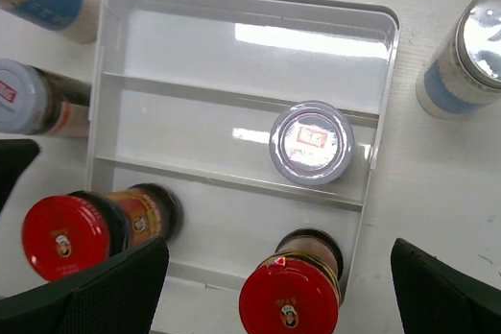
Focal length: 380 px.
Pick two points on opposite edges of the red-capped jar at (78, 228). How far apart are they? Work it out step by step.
True size ≈ 13.7 cm
Endpoints: (24, 248), (173, 194)
Size in the image = √((173 - 24)² + (248 - 194)²) = 158 px
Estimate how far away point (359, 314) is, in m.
0.378
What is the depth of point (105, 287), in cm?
10.1
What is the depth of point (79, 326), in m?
0.089
